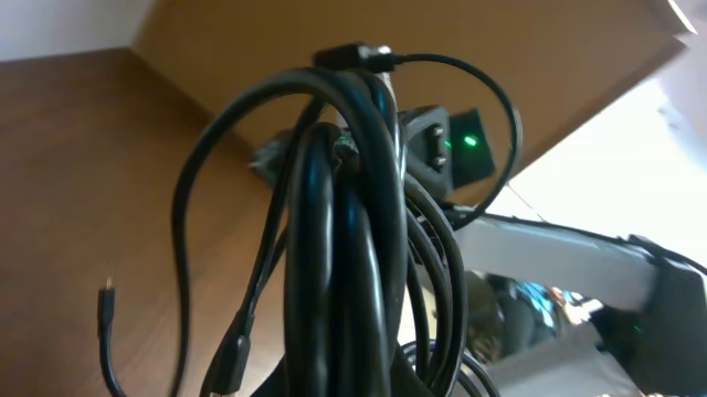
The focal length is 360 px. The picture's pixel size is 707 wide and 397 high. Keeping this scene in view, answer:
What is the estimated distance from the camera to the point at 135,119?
0.65 meters

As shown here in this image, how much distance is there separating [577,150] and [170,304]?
2856mm

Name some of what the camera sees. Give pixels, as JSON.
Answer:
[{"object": "cables", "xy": [344, 243]}]

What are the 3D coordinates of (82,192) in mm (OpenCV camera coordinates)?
(-370, -9, 482)

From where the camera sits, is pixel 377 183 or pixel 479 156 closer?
pixel 377 183

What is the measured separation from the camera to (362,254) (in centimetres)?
6.8

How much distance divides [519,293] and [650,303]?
2.13 m

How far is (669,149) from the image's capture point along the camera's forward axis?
2.51 metres

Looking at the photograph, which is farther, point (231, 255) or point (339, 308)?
point (231, 255)

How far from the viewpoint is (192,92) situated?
848 millimetres

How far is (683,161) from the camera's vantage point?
2.53 m

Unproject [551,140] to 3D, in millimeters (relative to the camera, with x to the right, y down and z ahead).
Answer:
(472, -140, 853)

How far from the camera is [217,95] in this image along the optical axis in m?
0.85

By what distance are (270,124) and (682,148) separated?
9.826ft

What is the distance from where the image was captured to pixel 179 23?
0.79 metres

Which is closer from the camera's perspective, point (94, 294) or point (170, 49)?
point (94, 294)

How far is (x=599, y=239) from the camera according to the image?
34.2cm

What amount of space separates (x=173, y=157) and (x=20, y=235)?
292mm
